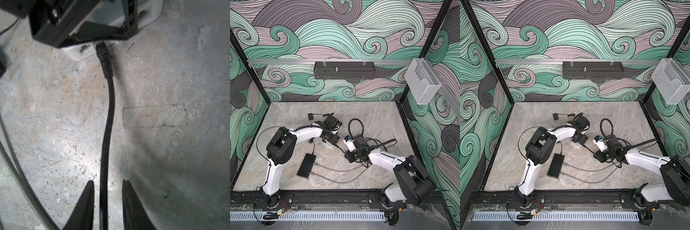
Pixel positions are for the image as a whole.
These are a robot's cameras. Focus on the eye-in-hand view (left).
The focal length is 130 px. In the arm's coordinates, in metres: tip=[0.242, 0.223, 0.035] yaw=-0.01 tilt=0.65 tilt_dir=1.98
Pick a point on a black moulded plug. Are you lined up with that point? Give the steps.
Black moulded plug: pixel (102, 53)
Going straight down, the gripper lands at: (106, 187)
Offset right in the image ≈ -0.008 m
Offset up in the image ≈ 0.105 m
Image right, in the arm's axes = (cos(yaw), sin(yaw)) = (cos(-0.01), sin(-0.01)) = (1.000, -0.010)
Image up, in the arm's axes = (-sin(yaw), cos(yaw)) = (0.010, 1.000)
Move = offset right * image right + offset up * image up = -0.008 * (1.000, -0.010) + 0.105 * (0.010, 1.000) = (-0.007, 0.105) m
New position = tip + move = (0.242, 0.223) + (-0.007, 0.105) = (0.235, 0.328) m
Length of the move = sqrt((-0.007)^2 + 0.105^2) = 0.105 m
Lined up (within 0.02 m)? 0.105 >= 0.02, so no
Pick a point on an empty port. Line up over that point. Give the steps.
Empty port: pixel (85, 49)
Going straight down, the gripper lands at: (106, 187)
Offset right in the image ≈ -0.030 m
Offset up in the image ≈ 0.118 m
Image right, in the arm's axes = (cos(yaw), sin(yaw)) = (cos(-0.01), sin(-0.01)) = (1.000, -0.010)
Image up, in the arm's axes = (-sin(yaw), cos(yaw)) = (0.010, 1.000)
Move = offset right * image right + offset up * image up = -0.030 * (1.000, -0.010) + 0.118 * (0.010, 1.000) = (-0.029, 0.118) m
New position = tip + move = (0.242, 0.223) + (-0.029, 0.118) = (0.213, 0.341) m
Length of the move = sqrt((-0.029)^2 + 0.118^2) = 0.122 m
Lined up before moving (within 0.02 m)? 0.122 >= 0.02, so no
